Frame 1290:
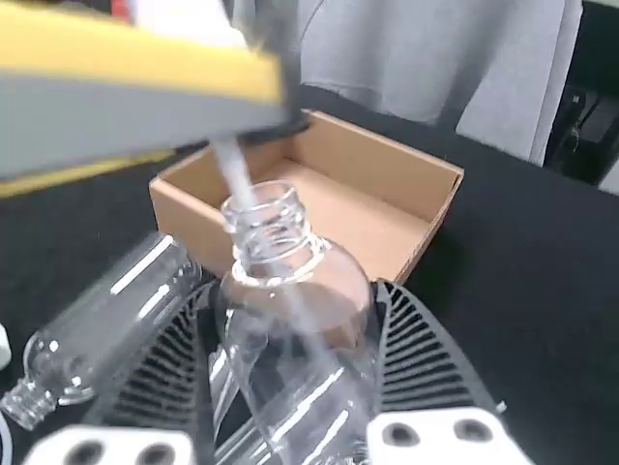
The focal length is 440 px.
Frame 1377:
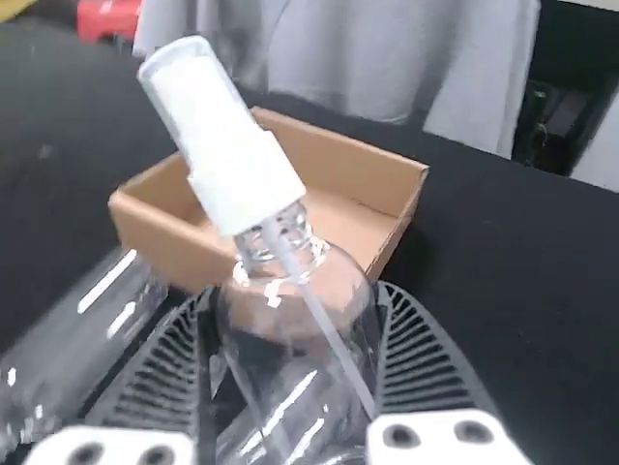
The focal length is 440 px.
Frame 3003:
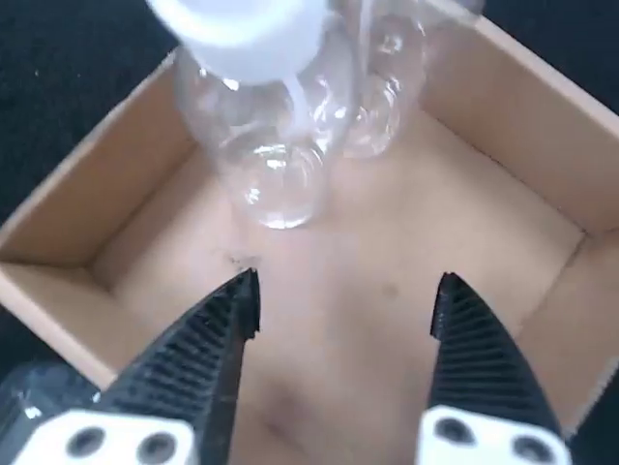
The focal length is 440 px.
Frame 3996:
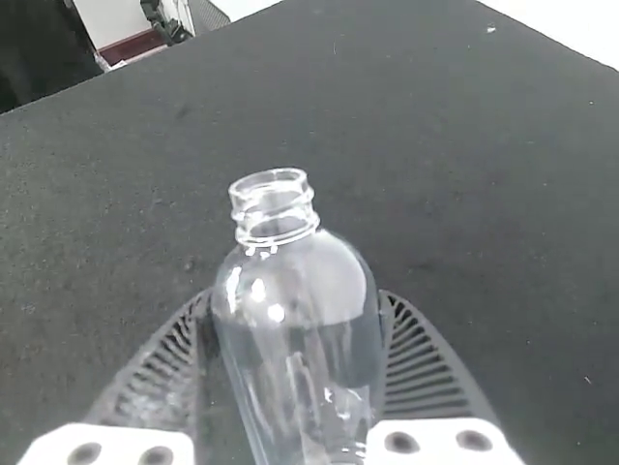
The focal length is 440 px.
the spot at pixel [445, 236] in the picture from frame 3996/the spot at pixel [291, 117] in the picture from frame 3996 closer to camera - the spot at pixel [445, 236] in the picture from frame 3996
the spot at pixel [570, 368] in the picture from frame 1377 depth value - 25.4 centimeters
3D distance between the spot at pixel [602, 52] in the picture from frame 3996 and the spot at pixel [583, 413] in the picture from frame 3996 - 26.5 centimeters
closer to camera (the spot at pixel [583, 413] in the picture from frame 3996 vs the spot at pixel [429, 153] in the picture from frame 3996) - the spot at pixel [583, 413] in the picture from frame 3996
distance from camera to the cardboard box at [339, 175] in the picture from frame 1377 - 34.5 centimeters
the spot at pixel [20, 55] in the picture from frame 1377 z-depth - 53.7 centimeters
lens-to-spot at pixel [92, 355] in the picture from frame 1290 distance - 21.0 centimeters
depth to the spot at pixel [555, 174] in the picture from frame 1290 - 41.2 centimeters
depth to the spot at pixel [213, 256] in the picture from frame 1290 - 26.7 centimeters
